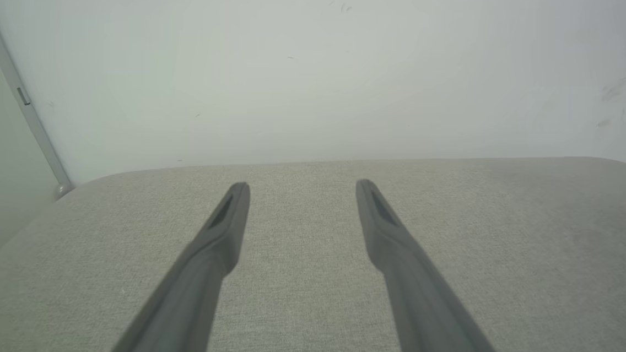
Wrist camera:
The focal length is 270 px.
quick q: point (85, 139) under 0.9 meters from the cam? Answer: Yes.
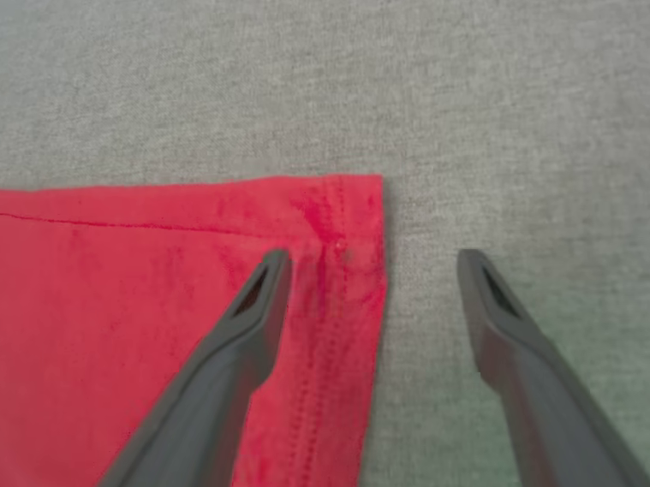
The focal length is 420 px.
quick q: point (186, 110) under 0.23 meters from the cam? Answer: Yes.
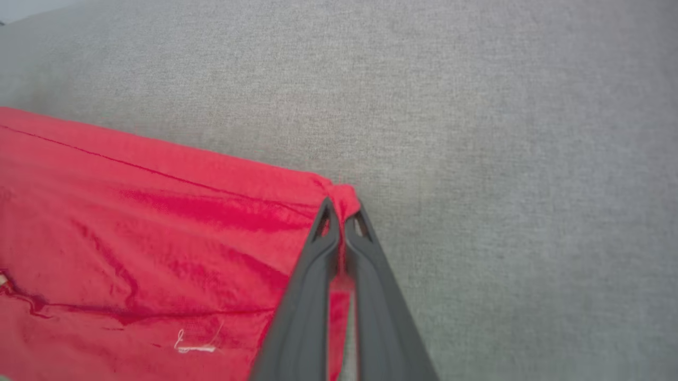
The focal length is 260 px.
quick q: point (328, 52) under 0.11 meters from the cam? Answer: No.
